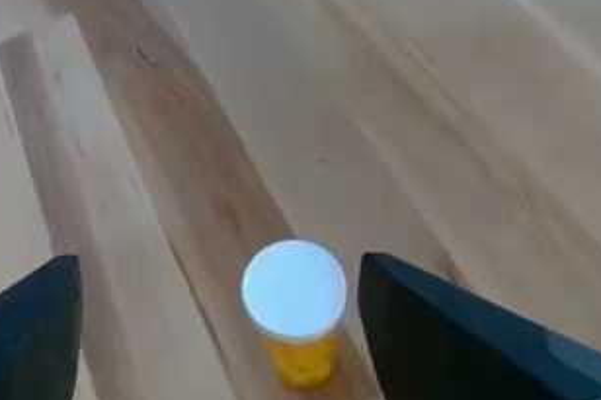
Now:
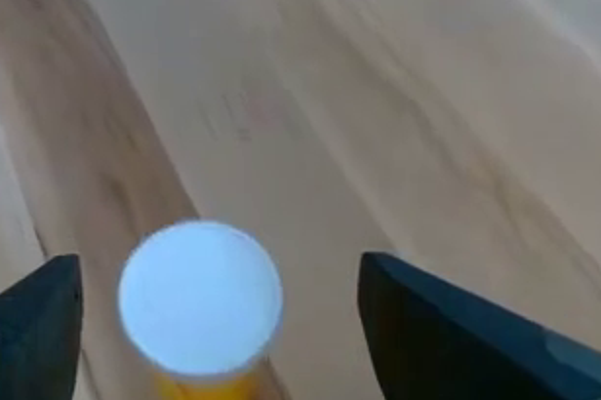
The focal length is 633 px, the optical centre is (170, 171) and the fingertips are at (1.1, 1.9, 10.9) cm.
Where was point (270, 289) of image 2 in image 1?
[339, 284]
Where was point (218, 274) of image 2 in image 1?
[306, 275]
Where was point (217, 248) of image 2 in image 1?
[306, 259]
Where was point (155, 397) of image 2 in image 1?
[268, 358]
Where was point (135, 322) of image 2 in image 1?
[254, 308]
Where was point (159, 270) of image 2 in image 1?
[268, 272]
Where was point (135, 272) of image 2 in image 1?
[251, 274]
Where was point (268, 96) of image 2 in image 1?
[341, 132]
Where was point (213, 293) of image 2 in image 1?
[303, 287]
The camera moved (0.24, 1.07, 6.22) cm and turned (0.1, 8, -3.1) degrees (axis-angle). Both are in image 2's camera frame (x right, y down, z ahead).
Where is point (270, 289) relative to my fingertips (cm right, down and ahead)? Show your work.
Match in image 1: (339, 284)
Lens distortion: small
Without the rotation = (339, 284) rotated by (-0.1, -8, 3.1) degrees = (241, 289)
Shift in x = 241 - 270 = -29 px
Pixels from centre = 241 - 170 = 71 px
Depth = (focal length * move right - pixels from centre * move ahead) / shift = (633 * 0.24 - 71 * 6.22) / (-29) = (151.92 - 441.62) / (-29) = -289.7 / (-29) = 10.0 cm
Right of the camera = (x - centre x) * depth / focal length = (270 - 170) * 10.0 / 633 = 1.6 cm
Down from the camera = (y - centre y) * depth / focal length = (289 - 171) * 10.0 / 633 = 1.9 cm
From the fingertips = (right, down, depth) - fingertips = (1.6, 1.9, 10.0) - (1.1, 1.9, 10.9) = (0.5, 0.0, -0.9) cm
Between the fingers? yes
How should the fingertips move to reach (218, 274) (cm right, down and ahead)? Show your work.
Match in image 1: (306, 275)
Lens distortion: small
Without the rotation = (306, 275) rotated by (-0.1, -8, 3.1) degrees = (210, 279)
Shift in x = 210 - 218 = -8 px, too small to triangulate
Estimated depth ~ 10.1 cm
Right of the camera = (x - centre x) * depth / focal length = (218 - 170) * 10.1 / 633 = 0.8 cm
Down from the camera = (y - centre y) * depth / focal length = (274 - 171) * 10.1 / 633 = 1.6 cm
From the fingertips = (right, down, depth) - fingertips = (0.8, 1.6, 10.1) - (1.1, 1.9, 10.9) = (-0.3, -0.3, -0.8) cm
Between the fingers? yes
